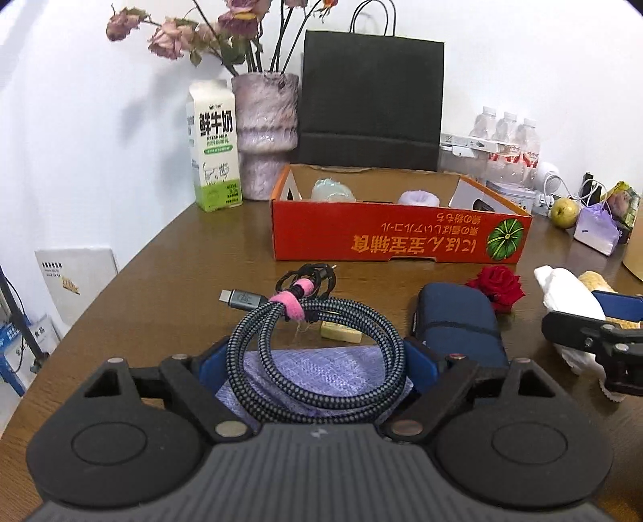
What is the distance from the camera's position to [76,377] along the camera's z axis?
0.168m

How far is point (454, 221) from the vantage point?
12.34 inches

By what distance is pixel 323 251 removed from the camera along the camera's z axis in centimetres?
33.1

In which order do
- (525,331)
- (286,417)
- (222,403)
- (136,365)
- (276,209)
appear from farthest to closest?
(276,209) → (525,331) → (136,365) → (286,417) → (222,403)

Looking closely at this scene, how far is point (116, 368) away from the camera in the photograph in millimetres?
77

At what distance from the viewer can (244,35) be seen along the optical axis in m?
0.352

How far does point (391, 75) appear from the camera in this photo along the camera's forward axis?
43.5cm

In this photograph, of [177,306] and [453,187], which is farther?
[453,187]

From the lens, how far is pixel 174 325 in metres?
0.237

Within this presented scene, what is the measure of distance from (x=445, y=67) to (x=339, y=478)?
28.27 inches

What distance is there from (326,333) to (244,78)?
444mm

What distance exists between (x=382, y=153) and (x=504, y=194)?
26.5cm

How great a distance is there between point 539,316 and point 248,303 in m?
0.282

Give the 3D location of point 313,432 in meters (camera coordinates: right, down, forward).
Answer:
(-0.001, 0.036, 0.059)

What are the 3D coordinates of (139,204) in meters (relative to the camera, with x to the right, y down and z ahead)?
(-0.465, -0.164, 0.659)

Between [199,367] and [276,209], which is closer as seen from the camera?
[199,367]

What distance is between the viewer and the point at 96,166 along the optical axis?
1.965 feet

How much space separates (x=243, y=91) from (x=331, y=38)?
182 mm

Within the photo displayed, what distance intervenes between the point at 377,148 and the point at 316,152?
111 millimetres

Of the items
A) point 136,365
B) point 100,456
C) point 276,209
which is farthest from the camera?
point 276,209

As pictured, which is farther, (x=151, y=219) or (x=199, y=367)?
(x=151, y=219)

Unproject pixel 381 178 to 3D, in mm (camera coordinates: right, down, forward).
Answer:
(110, -161, 510)

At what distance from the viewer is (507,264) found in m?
0.345
